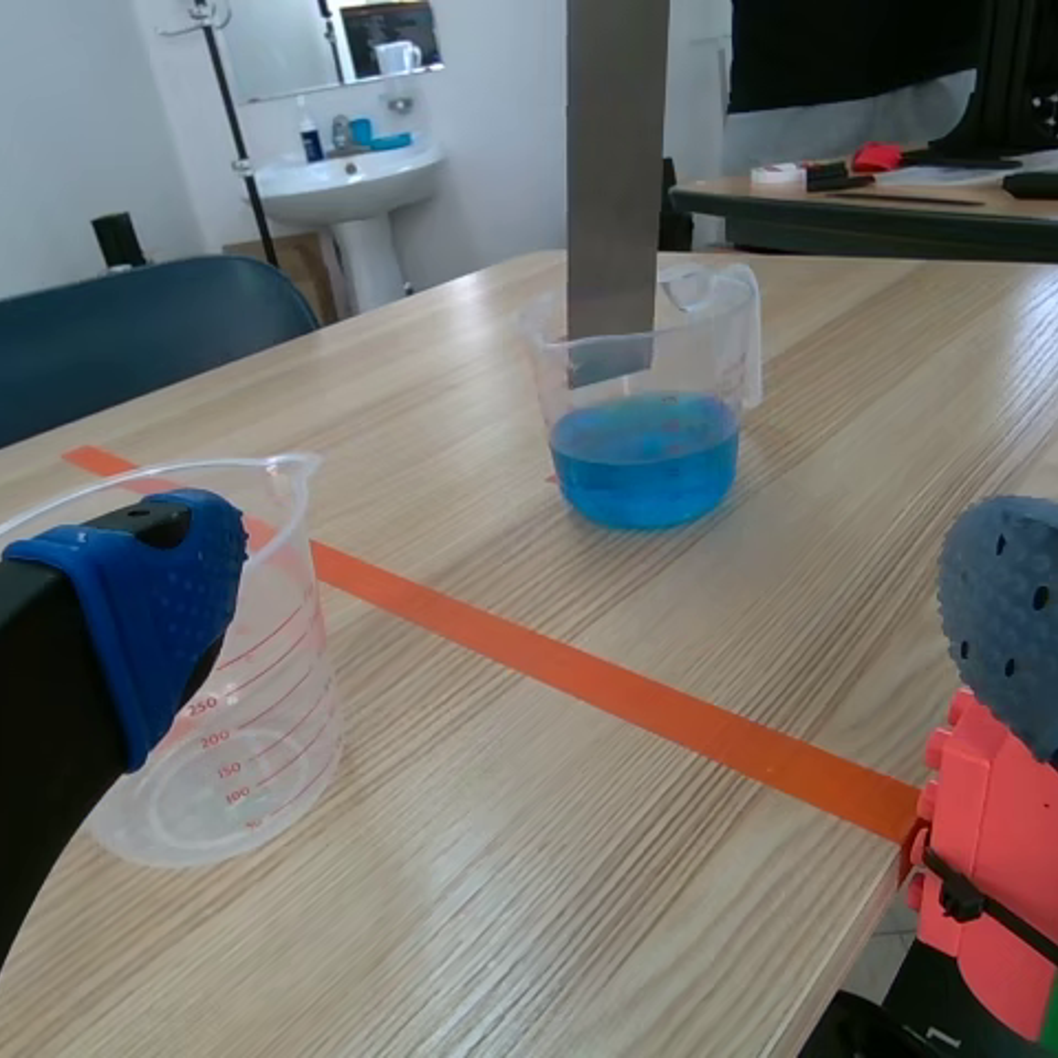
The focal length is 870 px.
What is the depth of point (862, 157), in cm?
104.3
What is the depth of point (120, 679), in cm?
9.1
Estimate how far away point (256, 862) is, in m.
0.231
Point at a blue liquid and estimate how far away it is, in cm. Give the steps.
Pixel: (646, 461)
Endpoints: (554, 460), (737, 460)
Size in pixels = 737 - 554 = 183 px
True size ≈ 7.5 cm
Distance = focal length * true size / size in pixels = 870 * 7.5 / 183 = 35.7 cm
